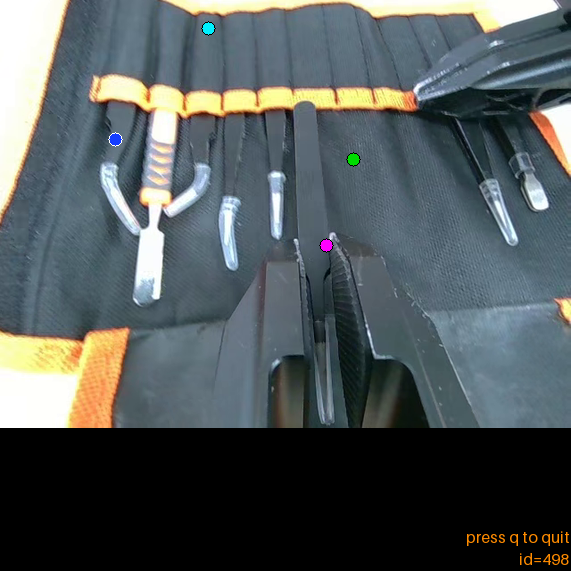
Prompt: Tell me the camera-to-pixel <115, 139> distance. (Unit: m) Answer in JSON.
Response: {"estimate_m": 0.127}

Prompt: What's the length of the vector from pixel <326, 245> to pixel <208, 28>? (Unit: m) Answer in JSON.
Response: {"estimate_m": 0.123}

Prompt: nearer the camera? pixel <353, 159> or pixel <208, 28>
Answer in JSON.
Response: {"estimate": "pixel <353, 159>"}

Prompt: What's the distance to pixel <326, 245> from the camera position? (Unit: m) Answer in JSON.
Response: {"estimate_m": 0.099}

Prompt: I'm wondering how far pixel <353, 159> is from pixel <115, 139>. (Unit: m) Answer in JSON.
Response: {"estimate_m": 0.089}

